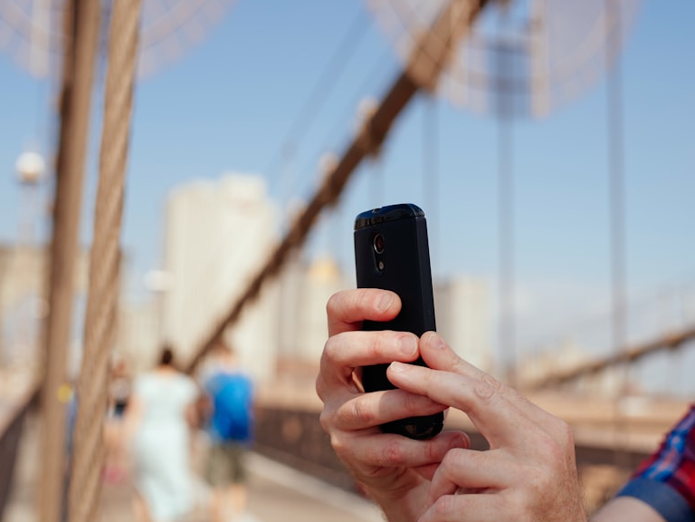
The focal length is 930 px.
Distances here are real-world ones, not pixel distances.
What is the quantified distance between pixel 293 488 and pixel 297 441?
2.32 m

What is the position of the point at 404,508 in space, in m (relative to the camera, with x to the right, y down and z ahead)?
(0.07, 0.32, 1.20)

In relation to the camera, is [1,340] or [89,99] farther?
[1,340]

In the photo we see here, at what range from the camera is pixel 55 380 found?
402cm

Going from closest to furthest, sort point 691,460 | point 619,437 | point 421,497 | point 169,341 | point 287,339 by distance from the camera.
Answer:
point 421,497, point 691,460, point 619,437, point 169,341, point 287,339

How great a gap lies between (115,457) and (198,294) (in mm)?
15848

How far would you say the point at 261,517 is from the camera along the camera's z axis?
344 inches

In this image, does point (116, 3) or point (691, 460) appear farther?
point (691, 460)

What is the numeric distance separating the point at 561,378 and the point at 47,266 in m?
23.4

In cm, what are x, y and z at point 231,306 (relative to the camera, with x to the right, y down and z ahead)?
(-305, 120, 2453)

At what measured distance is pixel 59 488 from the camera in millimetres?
3412

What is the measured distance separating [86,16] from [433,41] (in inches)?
249

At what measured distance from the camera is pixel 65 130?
757 cm

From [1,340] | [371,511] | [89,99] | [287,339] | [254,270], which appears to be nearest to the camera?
[89,99]

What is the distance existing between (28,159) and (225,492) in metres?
17.1

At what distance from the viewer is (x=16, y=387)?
19355 millimetres

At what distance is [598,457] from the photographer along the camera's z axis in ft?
18.2

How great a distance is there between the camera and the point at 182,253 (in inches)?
2161

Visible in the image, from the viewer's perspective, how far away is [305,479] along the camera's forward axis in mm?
11647

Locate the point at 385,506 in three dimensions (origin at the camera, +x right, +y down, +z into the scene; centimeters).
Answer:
(5, 32, 120)

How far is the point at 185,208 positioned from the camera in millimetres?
55193

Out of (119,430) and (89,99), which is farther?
(119,430)

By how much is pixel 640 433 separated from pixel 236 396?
453 cm
